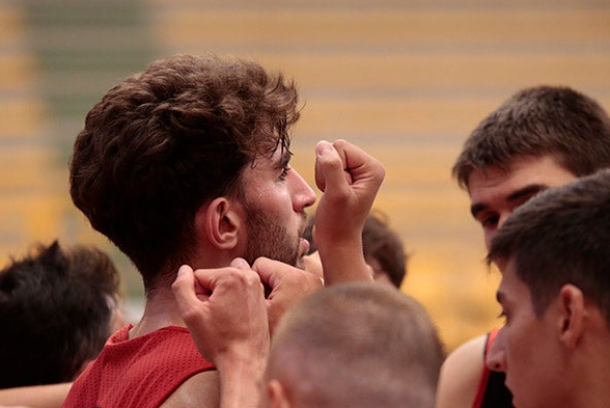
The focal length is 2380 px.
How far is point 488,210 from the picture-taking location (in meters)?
6.77

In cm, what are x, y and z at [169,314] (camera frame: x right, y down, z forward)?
(-28, 22, 485)

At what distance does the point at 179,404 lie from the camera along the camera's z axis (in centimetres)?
445

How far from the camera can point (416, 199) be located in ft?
63.3

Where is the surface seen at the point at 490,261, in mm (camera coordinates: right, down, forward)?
(348, 107, 4461)

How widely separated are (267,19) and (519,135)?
13.9 m

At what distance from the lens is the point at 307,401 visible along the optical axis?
347 cm

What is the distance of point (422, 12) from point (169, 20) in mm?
2261

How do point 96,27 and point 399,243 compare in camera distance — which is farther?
point 96,27

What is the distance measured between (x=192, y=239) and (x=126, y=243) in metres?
0.17

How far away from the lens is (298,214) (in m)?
5.15

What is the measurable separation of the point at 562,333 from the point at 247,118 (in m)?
1.16

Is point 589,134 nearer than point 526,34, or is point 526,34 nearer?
point 589,134

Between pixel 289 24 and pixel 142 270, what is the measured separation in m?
15.7

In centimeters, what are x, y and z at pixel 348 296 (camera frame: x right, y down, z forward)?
(7, 14, 362)

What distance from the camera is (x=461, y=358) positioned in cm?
681

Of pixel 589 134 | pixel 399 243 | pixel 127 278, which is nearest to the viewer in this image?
pixel 589 134

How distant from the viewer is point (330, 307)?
3.59 meters

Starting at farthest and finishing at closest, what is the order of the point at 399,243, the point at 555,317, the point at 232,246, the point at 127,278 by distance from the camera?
1. the point at 127,278
2. the point at 399,243
3. the point at 232,246
4. the point at 555,317

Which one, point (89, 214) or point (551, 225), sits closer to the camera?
point (551, 225)

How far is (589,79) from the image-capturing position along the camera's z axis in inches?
793

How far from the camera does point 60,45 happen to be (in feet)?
65.2

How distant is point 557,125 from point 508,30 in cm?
1403
